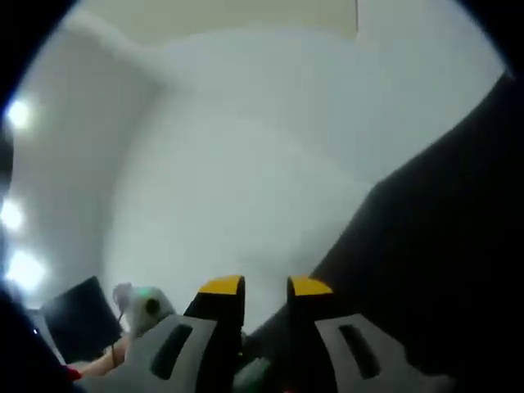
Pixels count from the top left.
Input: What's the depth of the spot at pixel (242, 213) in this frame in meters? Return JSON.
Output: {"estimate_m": 0.717}
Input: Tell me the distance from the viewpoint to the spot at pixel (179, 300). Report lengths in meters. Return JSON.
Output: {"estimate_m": 0.809}
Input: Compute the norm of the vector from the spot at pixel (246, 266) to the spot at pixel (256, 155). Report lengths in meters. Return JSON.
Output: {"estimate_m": 0.471}
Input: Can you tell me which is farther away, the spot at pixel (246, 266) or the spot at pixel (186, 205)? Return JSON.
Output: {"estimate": "spot at pixel (186, 205)"}
